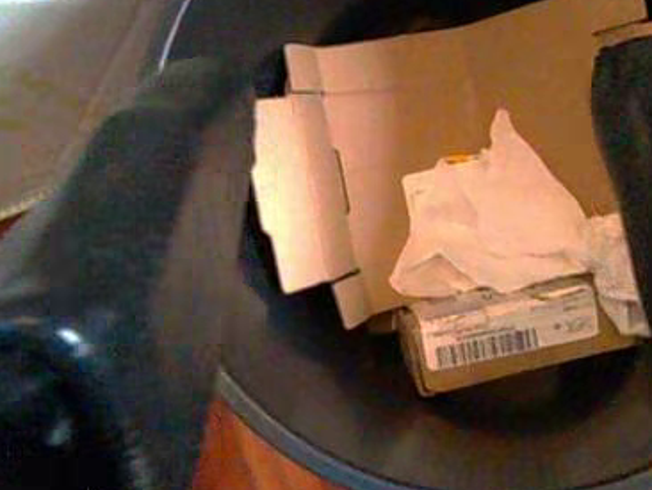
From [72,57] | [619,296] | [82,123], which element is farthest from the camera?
[82,123]

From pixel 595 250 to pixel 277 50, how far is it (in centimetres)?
18.6

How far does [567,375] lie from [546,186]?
9.6 centimetres

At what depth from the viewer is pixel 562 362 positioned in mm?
355

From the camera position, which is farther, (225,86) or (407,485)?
(407,485)

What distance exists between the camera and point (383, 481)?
0.29m

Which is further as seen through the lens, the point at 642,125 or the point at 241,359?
the point at 241,359

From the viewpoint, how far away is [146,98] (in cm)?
7.7

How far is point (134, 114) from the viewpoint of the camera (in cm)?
7.3

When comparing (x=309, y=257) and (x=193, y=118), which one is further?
(x=309, y=257)

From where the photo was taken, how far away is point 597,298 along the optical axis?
0.35 meters

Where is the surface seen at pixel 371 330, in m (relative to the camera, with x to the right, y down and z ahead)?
(0.025, 0.045, 0.388)

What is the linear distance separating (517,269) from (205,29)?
0.634 ft

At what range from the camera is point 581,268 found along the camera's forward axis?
349 mm

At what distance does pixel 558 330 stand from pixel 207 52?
0.700 ft

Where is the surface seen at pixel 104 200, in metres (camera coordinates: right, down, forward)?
(-0.019, -0.004, 0.064)

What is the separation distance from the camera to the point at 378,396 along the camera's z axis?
0.35 meters

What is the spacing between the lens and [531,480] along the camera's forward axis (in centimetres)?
28.9

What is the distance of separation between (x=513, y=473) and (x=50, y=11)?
29.9cm

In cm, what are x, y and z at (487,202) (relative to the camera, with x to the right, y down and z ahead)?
(8.6, -2.3, 37.7)

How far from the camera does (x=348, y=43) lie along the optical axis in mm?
373

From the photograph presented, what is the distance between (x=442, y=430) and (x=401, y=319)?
0.223ft

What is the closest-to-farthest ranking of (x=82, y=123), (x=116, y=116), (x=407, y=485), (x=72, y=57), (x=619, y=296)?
(x=116, y=116)
(x=407, y=485)
(x=619, y=296)
(x=72, y=57)
(x=82, y=123)
